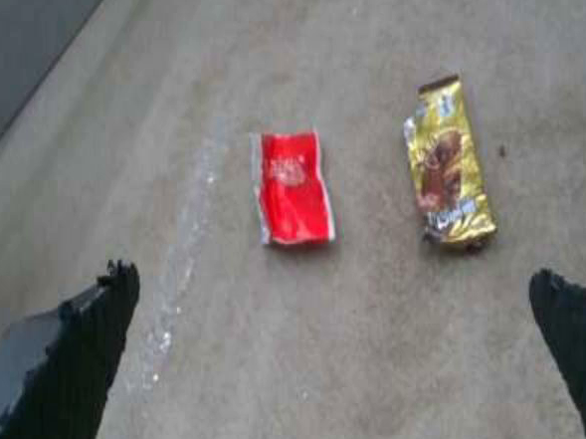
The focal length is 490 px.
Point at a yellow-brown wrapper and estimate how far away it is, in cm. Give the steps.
Position in the image: (449, 163)
Endpoints: (424, 85), (464, 249)
Size in pixels = sqrt((464 - 424)^2 + (249 - 85)^2) = 169 px
Actual size: about 20.3 cm
Depth = focal length * actual size / size in pixels = 490 * 20.3 / 169 = 58.9 cm
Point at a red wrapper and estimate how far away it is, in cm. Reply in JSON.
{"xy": [295, 186], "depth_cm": 57.3}
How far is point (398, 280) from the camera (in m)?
0.51
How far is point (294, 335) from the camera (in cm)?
51.5
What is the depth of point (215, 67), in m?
0.84
